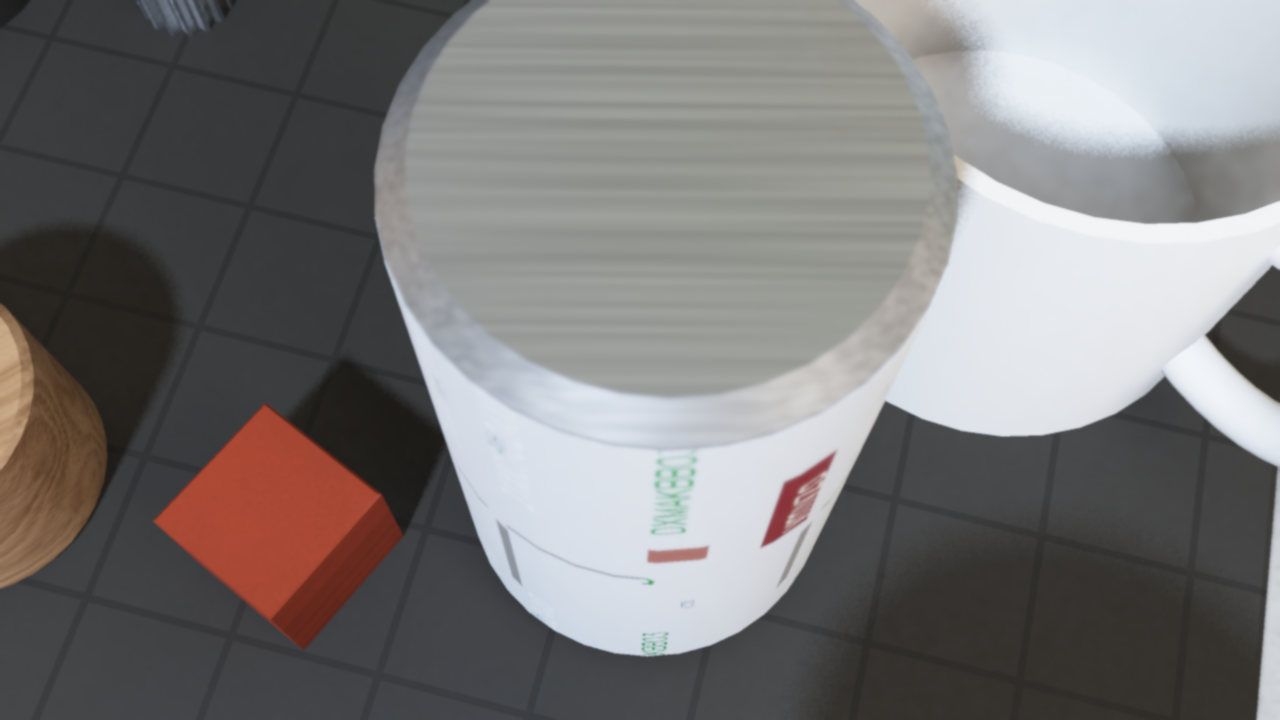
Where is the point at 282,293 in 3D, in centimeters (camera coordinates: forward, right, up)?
(28.1, -7.2, 1.3)

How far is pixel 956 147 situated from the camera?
11.50 inches

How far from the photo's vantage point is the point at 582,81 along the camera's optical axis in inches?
6.20

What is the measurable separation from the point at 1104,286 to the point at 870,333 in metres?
0.08

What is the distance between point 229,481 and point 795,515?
0.339ft

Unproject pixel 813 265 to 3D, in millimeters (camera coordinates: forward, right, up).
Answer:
(149, 19, 10)

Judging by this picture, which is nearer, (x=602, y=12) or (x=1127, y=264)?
(x=602, y=12)

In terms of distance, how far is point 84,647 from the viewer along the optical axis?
253mm

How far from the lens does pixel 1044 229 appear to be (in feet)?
0.66

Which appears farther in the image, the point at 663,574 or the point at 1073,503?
the point at 1073,503

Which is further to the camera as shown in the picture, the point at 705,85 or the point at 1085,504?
the point at 1085,504

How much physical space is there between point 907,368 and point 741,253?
0.12 m

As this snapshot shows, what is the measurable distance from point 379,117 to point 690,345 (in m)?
0.17

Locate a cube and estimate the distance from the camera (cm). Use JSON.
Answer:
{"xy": [282, 525], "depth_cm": 23.5}

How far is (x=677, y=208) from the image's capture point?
0.497 ft

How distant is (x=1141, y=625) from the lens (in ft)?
0.85

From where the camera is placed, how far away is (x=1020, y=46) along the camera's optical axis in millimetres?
299

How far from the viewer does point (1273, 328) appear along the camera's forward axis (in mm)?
282
